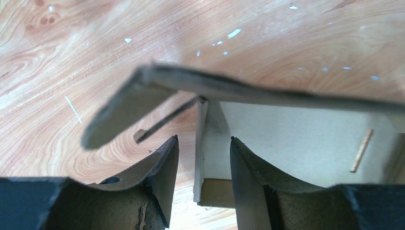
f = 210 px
Is the separation between the box at (x=295, y=129) and the tool tip below 5 inches?
Answer:
yes
